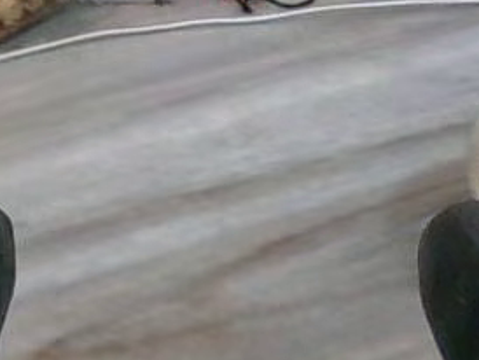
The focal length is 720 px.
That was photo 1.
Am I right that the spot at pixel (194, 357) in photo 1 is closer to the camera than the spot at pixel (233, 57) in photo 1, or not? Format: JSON {"result": true}
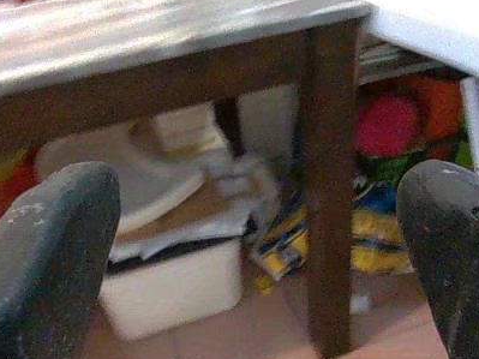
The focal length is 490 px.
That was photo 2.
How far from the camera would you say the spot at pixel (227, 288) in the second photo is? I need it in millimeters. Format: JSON {"result_mm": 1064}
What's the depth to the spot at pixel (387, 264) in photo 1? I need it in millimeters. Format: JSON {"result_mm": 230}
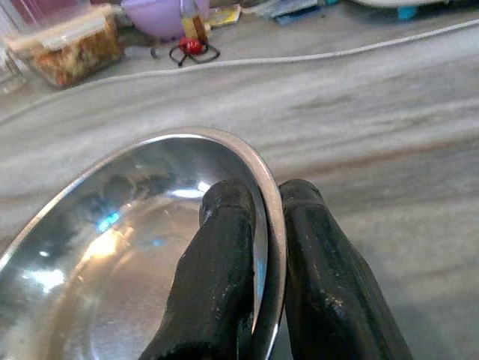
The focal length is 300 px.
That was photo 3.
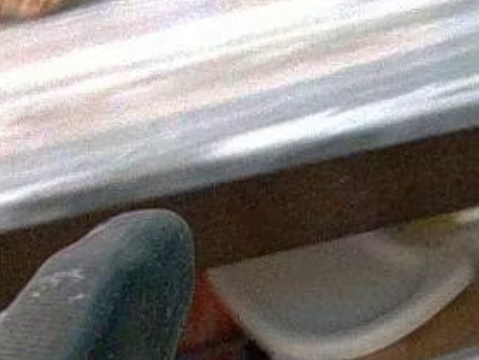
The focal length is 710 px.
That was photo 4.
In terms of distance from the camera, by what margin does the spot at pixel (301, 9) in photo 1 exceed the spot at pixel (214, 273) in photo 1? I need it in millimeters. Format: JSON {"result_mm": 220}
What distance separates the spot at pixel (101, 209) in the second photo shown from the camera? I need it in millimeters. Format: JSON {"result_mm": 91}
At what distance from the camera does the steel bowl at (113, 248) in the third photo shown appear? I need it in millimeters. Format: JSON {"result_mm": 159}
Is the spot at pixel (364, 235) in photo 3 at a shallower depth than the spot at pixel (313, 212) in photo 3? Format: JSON {"result": false}
